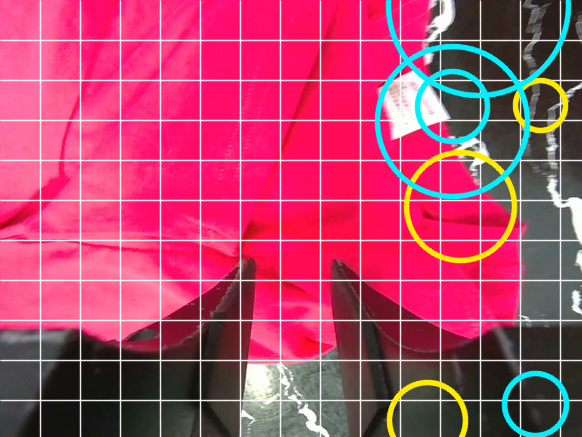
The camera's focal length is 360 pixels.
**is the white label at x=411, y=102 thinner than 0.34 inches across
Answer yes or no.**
no

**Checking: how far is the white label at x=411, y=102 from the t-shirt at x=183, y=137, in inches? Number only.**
4.0

